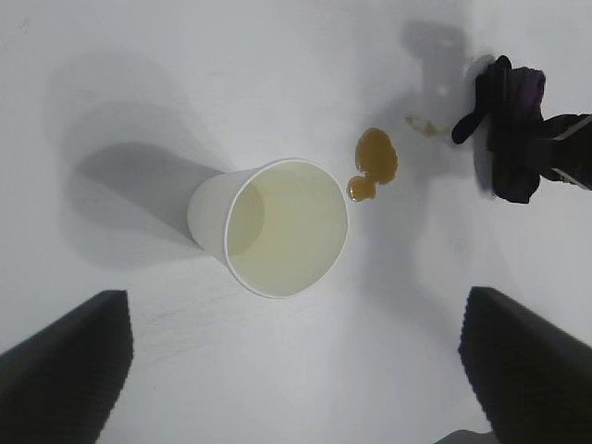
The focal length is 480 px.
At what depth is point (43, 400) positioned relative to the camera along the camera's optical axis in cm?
8.4

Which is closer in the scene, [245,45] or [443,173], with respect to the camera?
[245,45]

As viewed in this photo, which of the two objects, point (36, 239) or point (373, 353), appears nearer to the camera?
point (36, 239)

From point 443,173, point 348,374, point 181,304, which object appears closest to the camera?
point 181,304

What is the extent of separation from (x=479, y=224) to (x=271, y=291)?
0.935 ft

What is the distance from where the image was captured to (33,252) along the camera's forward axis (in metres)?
0.240

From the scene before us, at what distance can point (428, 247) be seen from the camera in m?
0.406

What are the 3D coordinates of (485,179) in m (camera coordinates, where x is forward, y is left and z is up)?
(0.440, -0.168, 0.027)

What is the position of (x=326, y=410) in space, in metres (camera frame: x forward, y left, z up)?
(0.352, -0.018, -0.147)

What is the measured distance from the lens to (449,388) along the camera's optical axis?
0.432m

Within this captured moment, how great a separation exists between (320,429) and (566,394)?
29.9 cm

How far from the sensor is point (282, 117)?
1.040 ft

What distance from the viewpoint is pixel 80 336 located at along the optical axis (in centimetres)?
9.7

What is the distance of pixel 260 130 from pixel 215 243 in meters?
0.117

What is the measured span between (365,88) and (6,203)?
0.243m

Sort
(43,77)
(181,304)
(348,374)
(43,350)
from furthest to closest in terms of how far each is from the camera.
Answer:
(348,374), (181,304), (43,77), (43,350)

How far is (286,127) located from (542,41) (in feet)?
1.017

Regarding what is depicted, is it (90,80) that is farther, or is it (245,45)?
(245,45)

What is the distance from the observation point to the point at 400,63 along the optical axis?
374 millimetres

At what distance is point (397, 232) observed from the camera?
38.4 cm

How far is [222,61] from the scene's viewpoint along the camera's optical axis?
29.1 cm

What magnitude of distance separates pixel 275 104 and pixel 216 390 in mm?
186

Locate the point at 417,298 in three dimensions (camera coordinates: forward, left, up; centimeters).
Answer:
(40.2, -9.7, -7.4)
